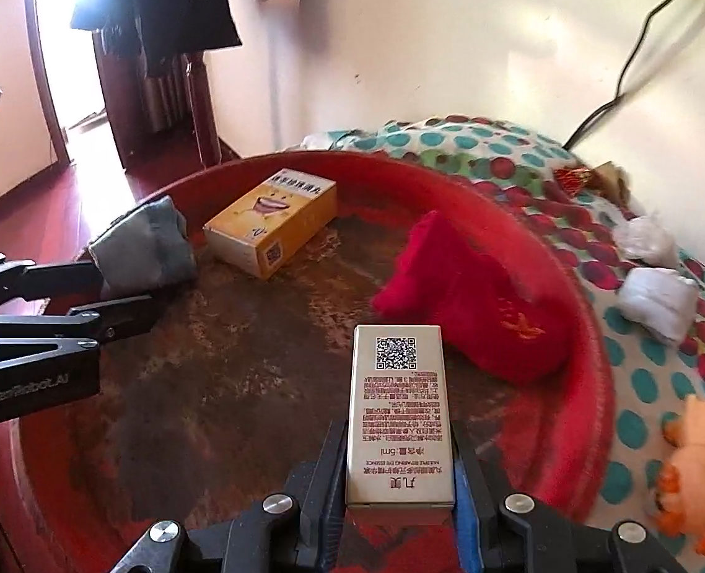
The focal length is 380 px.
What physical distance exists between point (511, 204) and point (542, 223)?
34 millimetres

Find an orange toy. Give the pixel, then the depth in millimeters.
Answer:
[700, 472], 103 millimeters

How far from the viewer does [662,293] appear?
0.616ft

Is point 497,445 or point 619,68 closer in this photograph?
point 497,445

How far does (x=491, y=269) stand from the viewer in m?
0.185

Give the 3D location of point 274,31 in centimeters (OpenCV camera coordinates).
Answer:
(-23.4, -70.8, 86.8)

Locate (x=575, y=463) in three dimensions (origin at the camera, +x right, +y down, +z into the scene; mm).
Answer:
(91, 71, 124)

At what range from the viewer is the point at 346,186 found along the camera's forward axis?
0.303 m

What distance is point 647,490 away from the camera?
0.133m

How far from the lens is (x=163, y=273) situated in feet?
0.734

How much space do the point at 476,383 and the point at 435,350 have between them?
8.3cm

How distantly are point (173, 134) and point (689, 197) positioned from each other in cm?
252.9

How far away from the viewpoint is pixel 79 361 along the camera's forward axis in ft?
0.346

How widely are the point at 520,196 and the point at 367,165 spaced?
14.6 centimetres

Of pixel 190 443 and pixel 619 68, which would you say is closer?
pixel 190 443

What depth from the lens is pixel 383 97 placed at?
2.068 ft

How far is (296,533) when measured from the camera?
6.9 cm

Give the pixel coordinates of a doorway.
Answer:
(52, 56)

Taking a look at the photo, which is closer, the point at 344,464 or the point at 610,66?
the point at 344,464
